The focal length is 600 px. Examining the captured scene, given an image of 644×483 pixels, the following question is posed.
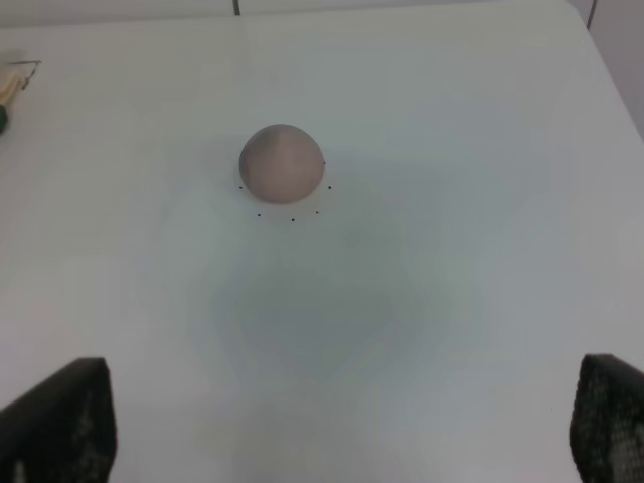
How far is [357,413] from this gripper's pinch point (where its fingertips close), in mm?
276

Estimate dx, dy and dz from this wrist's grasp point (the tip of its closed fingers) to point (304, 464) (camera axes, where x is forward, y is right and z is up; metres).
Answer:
(0.247, -0.014, -0.101)

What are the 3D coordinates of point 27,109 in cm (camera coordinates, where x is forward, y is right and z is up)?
(62.0, -29.6, 13.8)

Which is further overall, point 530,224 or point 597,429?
point 530,224

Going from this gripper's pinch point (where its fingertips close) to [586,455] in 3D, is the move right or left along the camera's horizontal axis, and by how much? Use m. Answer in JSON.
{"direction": "right", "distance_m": 0.045}

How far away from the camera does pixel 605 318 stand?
0.414 m

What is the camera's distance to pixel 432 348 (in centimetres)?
40.9

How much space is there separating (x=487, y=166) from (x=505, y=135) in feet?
0.144

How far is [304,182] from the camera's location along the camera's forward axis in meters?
0.481

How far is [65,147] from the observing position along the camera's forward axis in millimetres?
577

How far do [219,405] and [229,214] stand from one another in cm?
16.9

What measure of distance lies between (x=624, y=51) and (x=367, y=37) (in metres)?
0.302

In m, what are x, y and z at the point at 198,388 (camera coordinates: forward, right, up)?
(0.405, -0.080, -0.095)

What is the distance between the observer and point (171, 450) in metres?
0.379

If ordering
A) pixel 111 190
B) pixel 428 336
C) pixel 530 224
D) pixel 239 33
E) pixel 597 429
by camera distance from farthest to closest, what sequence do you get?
pixel 239 33, pixel 111 190, pixel 530 224, pixel 428 336, pixel 597 429

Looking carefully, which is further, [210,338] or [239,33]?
[239,33]

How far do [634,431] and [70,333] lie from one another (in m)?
0.414

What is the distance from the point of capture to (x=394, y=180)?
515mm

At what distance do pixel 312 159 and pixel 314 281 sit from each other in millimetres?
100

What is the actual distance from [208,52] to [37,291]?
0.326m

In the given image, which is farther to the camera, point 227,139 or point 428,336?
point 227,139

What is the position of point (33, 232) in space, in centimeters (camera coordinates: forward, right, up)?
(50.8, -23.8, 1.0)

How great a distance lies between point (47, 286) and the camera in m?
0.471

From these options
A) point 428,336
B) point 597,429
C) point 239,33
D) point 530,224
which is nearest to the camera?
point 597,429

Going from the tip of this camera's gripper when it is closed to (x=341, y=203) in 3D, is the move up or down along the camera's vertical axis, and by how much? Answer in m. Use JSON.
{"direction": "up", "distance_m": 0.065}

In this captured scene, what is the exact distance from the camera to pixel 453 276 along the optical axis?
44.7 centimetres

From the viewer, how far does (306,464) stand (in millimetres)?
366
